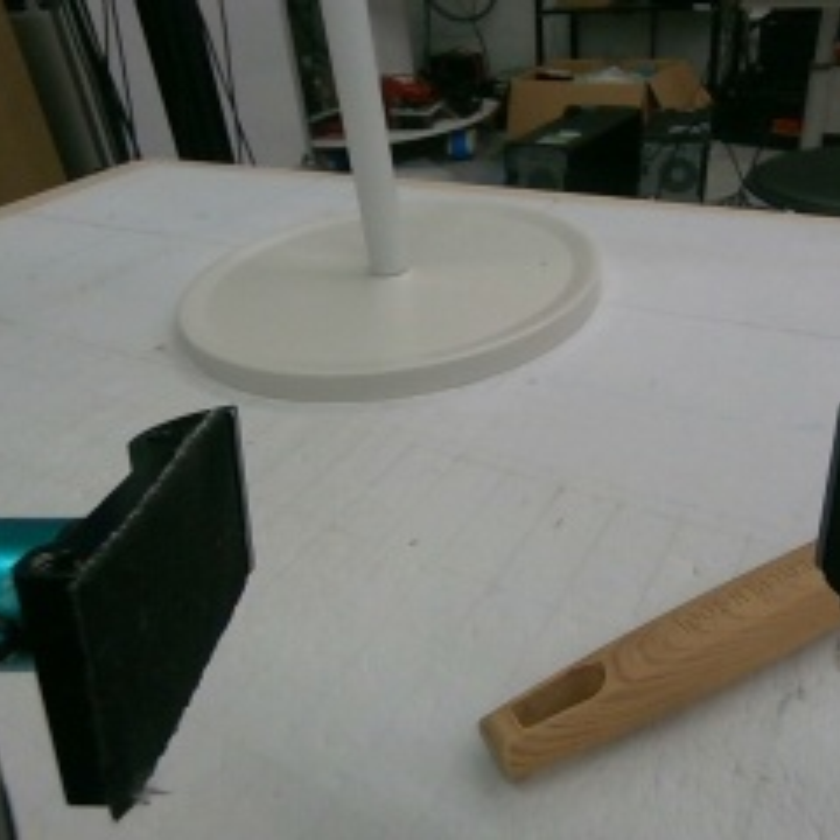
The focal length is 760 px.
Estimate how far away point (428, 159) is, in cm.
290.1
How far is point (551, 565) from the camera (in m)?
0.219
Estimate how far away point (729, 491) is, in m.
0.237
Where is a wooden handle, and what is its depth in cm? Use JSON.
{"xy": [771, 610], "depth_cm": 17.2}
